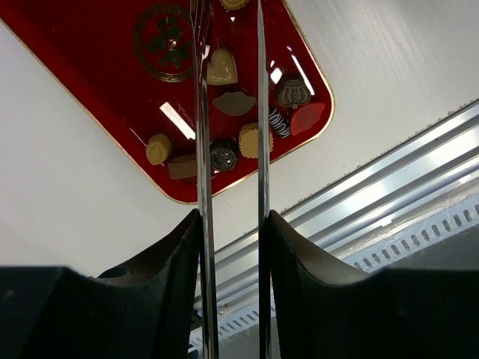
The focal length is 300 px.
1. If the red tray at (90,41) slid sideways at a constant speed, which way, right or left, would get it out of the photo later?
right
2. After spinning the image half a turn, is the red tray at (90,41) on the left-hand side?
no
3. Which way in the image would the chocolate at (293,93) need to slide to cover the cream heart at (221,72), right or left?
left
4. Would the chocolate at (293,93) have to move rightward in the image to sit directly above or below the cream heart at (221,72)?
no
